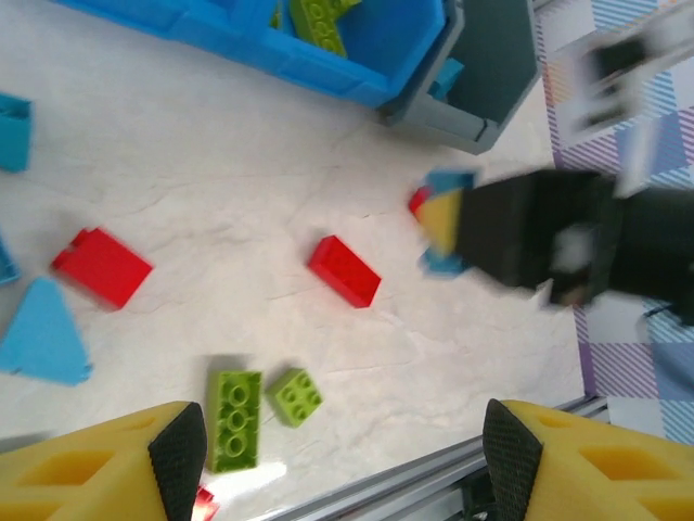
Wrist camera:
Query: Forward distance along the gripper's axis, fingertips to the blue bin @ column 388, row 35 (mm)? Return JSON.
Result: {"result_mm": 360}
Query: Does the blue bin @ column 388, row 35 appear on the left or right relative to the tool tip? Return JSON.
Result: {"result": "right"}
